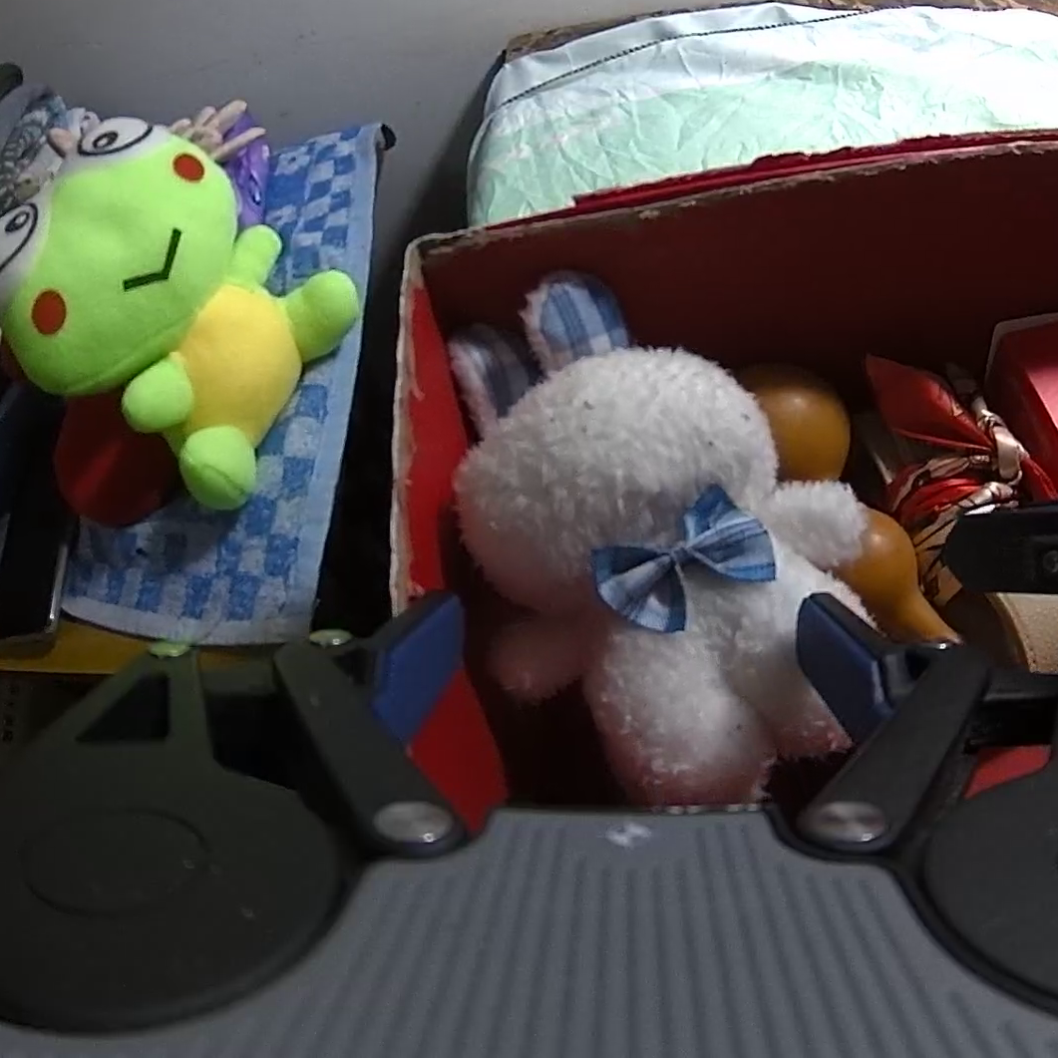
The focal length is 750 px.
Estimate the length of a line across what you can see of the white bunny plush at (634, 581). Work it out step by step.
Physical size: about 9.2 cm
Edges: (525, 703), (770, 429)
Size in the image = sqrt((770 - 525)^2 + (703 - 429)^2) = 368 px
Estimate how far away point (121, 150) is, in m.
0.266
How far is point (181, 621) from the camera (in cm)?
31.2
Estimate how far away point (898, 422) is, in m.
0.260
